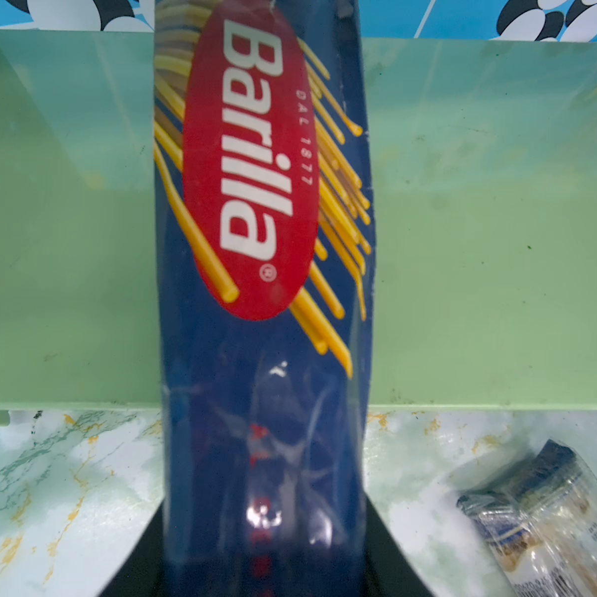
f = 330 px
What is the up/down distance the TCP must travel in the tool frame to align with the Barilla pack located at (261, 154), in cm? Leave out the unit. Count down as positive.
-7.8

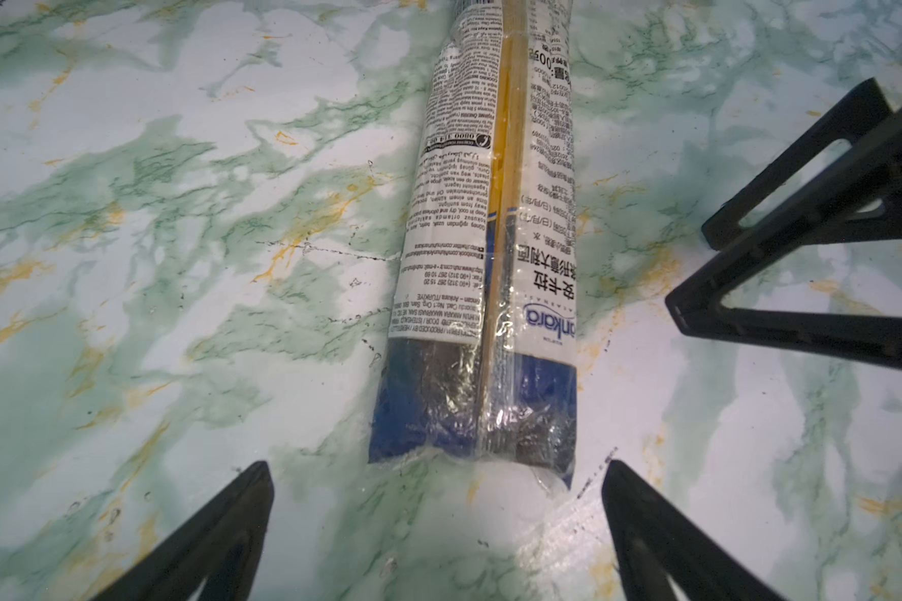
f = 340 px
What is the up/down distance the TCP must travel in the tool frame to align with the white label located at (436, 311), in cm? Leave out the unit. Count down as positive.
-2.0

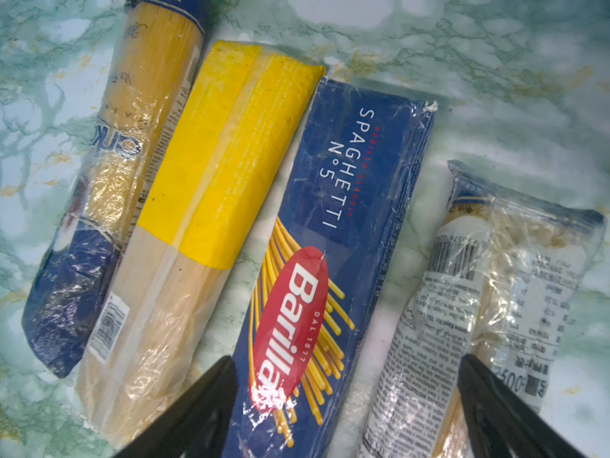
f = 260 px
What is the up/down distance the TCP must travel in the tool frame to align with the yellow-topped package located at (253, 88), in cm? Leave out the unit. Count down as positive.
-8.8

